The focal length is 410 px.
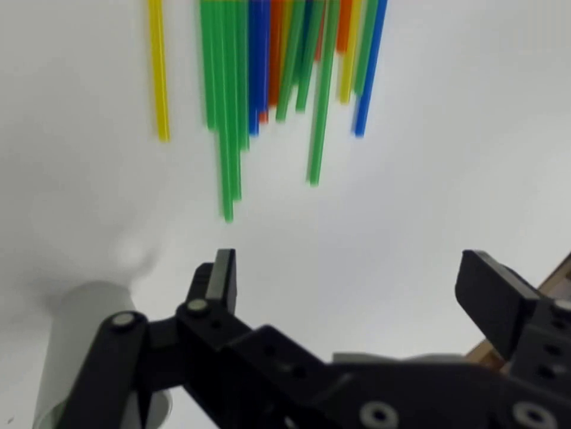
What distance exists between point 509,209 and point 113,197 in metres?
0.50

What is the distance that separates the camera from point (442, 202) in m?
0.49

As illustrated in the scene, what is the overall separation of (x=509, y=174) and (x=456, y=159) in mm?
108

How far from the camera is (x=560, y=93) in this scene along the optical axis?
0.47m

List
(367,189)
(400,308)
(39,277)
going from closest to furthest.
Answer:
1. (39,277)
2. (367,189)
3. (400,308)

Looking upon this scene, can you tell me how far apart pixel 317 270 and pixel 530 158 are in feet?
1.00

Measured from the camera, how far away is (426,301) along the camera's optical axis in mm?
598

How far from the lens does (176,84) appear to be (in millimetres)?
280

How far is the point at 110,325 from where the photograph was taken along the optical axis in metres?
0.10

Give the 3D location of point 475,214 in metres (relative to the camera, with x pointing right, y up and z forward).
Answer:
(0.242, 0.000, 0.533)

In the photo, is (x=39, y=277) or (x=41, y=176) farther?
(x=39, y=277)

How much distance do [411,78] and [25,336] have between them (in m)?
0.40

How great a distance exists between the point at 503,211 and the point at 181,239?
43.4 centimetres

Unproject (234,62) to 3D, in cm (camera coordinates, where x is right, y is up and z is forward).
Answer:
(-3.6, 10.7, 28.4)

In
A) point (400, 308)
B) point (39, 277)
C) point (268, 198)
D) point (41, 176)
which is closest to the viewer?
point (41, 176)

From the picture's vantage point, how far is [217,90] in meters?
0.29

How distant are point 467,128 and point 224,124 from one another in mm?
271

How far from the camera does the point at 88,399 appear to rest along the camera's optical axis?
7.9 centimetres

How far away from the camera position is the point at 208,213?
13.75 inches

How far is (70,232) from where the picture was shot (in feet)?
0.99

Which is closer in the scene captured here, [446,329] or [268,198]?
[268,198]

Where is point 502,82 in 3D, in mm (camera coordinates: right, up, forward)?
(219, 133, 423)

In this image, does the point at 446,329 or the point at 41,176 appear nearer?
the point at 41,176
